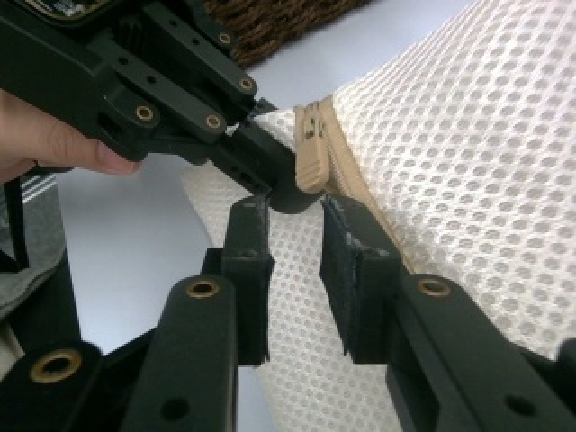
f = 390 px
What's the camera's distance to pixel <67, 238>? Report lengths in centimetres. Approximately 24.5 cm.
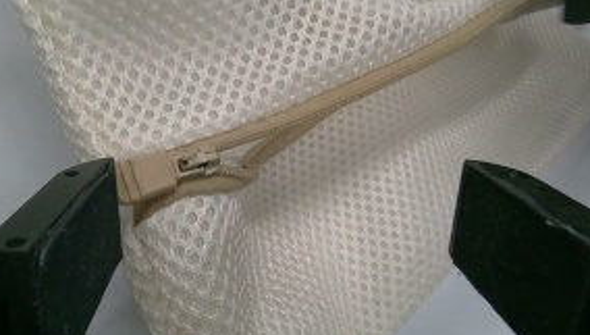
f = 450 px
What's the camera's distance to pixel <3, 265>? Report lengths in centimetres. Approximately 5.8 cm.
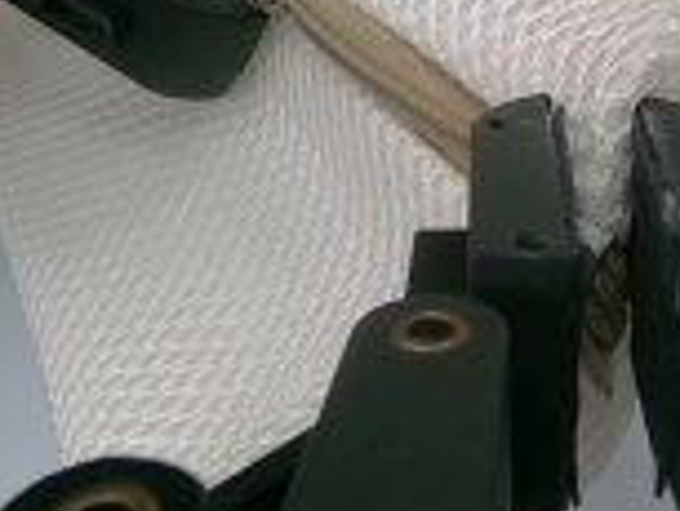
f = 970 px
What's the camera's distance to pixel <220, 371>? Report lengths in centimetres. Approximately 15.9 cm.
